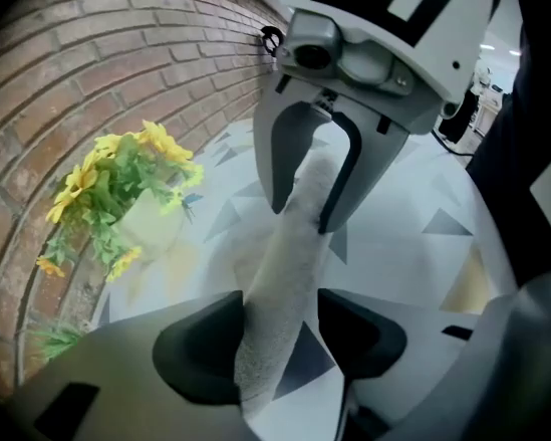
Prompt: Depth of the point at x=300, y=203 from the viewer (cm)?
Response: 14.3

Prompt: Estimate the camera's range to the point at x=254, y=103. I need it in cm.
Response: 61.7

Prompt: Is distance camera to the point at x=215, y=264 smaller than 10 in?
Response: yes

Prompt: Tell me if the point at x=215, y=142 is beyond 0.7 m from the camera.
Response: no

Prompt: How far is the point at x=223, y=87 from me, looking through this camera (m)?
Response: 0.411

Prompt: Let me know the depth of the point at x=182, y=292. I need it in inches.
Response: 5.9

